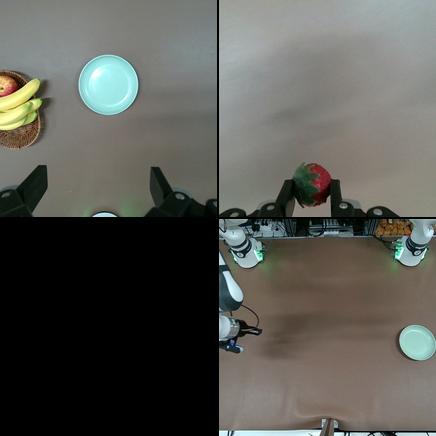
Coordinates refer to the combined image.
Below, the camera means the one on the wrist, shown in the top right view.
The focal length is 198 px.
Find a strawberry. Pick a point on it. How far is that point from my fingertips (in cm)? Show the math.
Where the fingertips would meet: at (311, 189), depth: about 16.4 cm
Strawberry: at (312, 185), depth: about 14.9 cm
Ahead = object depth - fingertip depth = 14.9 - 16.4 = -1.5 cm
Right of the fingertips: about 0.1 cm
Down from the fingertips: about -0.9 cm
Straight-line distance = sqrt(ahead^2 + right^2 + down^2) = sqrt((-1.5)^2 + 0.1^2 + (-0.9)^2) = 1.8 cm
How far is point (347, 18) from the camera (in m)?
0.252
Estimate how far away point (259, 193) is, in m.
0.423
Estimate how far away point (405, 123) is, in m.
0.305
